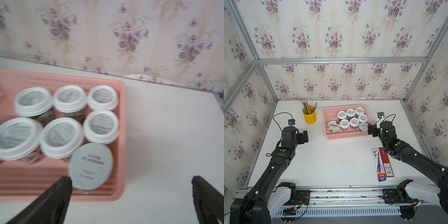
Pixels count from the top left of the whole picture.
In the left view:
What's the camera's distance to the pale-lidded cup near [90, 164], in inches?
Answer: 8.7 in
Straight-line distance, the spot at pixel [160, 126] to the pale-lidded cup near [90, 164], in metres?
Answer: 0.231 m
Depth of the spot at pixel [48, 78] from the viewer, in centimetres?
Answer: 35.1 cm
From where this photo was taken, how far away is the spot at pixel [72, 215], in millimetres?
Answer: 233 mm
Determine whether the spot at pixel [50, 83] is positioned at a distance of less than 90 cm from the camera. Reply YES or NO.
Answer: YES
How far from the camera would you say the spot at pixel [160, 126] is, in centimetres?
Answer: 35.8 cm
